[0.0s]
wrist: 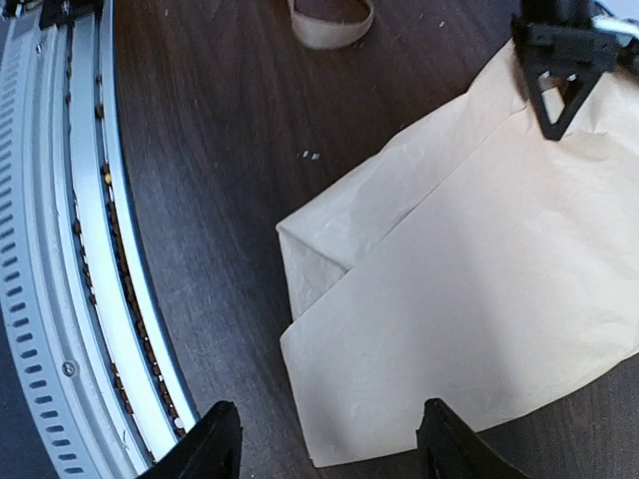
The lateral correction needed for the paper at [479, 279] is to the right.
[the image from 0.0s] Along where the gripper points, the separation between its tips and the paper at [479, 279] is 11.4 cm.
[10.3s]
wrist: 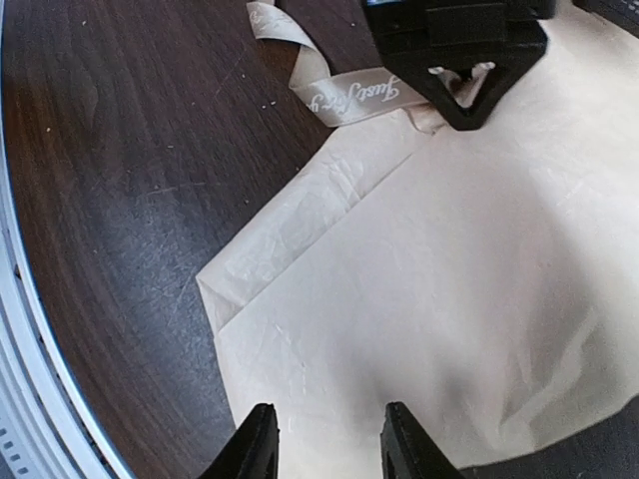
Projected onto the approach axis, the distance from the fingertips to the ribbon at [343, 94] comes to 12.6 cm.
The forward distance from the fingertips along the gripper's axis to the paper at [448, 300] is 6.6 cm.
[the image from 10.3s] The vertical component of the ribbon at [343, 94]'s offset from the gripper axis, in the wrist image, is 8.9 cm up.
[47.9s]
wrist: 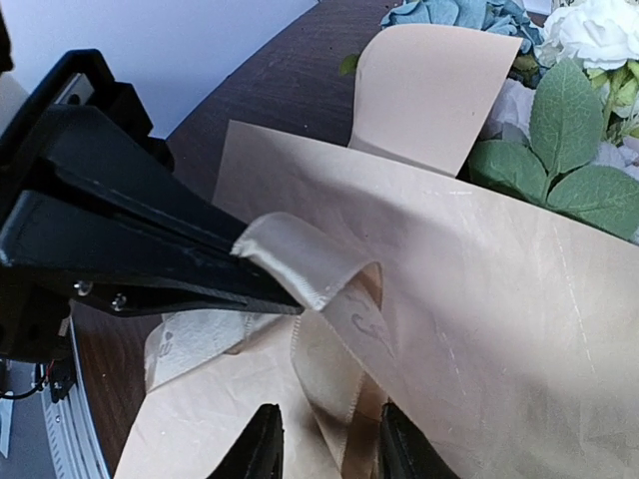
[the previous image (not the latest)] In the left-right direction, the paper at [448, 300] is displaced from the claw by 5.8 cm right.
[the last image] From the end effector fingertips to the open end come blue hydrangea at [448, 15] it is 23.5 cm.
